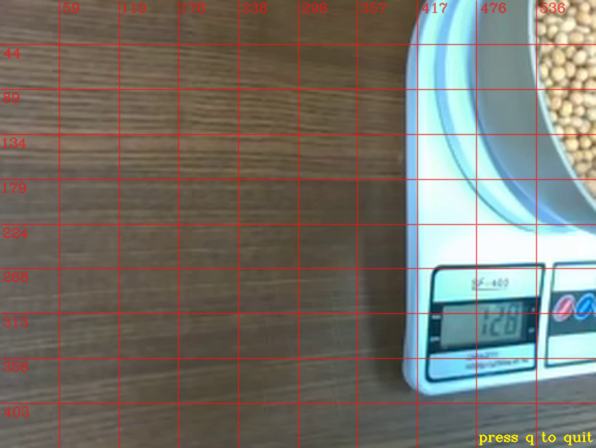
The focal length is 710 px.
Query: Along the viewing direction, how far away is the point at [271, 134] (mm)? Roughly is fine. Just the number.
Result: 313
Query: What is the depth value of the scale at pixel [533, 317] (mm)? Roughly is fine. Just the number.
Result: 342
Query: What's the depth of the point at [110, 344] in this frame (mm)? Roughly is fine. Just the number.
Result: 287
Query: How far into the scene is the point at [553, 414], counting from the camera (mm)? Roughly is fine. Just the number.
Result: 367
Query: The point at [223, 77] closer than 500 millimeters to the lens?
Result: Yes
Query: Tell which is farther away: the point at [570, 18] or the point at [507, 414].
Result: point at [507, 414]
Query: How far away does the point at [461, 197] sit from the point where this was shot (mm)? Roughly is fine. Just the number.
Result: 321
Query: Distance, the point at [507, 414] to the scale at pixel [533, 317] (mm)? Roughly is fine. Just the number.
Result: 55
